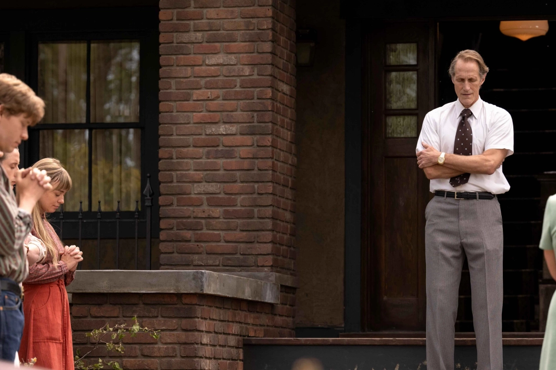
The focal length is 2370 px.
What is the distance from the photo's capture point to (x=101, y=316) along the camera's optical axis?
14753 millimetres

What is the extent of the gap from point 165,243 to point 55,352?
5.36 m

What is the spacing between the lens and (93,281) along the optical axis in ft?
48.2

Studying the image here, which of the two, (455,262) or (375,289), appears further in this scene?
(375,289)

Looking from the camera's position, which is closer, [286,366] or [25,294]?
[25,294]

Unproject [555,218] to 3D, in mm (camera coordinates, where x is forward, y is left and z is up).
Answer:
(9628, -1128, -138)

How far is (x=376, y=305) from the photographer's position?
1988 centimetres

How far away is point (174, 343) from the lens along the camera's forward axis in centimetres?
1449

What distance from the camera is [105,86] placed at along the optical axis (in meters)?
21.2

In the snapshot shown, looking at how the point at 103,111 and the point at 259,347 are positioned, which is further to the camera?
the point at 103,111

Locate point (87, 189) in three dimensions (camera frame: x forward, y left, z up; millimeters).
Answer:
(21102, 1695, -40)

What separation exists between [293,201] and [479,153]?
359 centimetres

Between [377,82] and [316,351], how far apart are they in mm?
4464

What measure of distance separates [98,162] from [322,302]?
8.38 ft

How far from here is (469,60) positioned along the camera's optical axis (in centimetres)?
1465

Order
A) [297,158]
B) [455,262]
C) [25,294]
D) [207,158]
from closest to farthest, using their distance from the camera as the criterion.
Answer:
[25,294]
[455,262]
[207,158]
[297,158]

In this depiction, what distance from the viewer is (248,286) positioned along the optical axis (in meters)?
16.1

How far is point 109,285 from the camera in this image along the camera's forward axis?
1465 cm

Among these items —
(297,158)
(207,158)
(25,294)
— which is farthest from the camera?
(297,158)

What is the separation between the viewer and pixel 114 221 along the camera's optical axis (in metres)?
20.3

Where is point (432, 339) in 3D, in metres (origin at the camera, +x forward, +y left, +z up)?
(14.42, -0.94, -0.94)

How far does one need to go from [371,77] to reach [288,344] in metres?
4.44

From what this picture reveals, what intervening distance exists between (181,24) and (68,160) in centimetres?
413
